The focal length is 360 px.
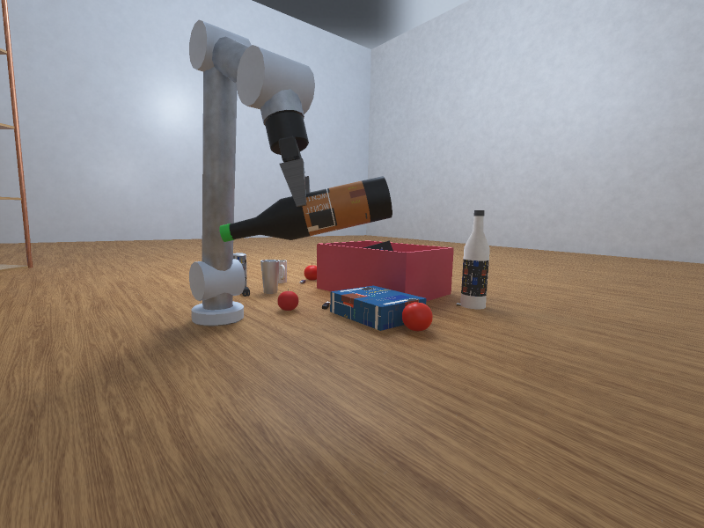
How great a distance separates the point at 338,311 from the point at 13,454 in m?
0.697

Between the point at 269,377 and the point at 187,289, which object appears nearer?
the point at 269,377

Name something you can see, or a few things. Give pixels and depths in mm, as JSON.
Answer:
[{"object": "bottle", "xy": [318, 212], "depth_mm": 612}, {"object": "cup", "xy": [270, 275], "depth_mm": 1244}, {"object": "box", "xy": [372, 305], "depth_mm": 894}]

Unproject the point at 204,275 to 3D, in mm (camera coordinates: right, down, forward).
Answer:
(-352, 28, 861)

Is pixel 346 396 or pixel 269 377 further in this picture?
pixel 269 377

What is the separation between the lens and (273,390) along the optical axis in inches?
22.52

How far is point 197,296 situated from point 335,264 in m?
0.516

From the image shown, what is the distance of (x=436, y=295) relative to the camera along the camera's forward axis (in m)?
1.241

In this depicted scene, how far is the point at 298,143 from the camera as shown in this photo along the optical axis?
0.645 metres

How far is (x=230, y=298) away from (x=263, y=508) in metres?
0.642

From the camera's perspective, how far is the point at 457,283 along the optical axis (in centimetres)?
152.9

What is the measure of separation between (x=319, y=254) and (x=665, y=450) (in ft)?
3.492

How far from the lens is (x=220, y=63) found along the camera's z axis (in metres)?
0.749

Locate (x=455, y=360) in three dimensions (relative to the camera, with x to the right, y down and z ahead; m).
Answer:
(0.203, 0.189, 0.708)

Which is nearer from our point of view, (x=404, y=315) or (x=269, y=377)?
(x=269, y=377)

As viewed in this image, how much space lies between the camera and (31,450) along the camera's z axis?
41.8 cm

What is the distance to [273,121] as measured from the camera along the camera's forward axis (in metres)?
0.626

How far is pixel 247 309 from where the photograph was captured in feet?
3.444
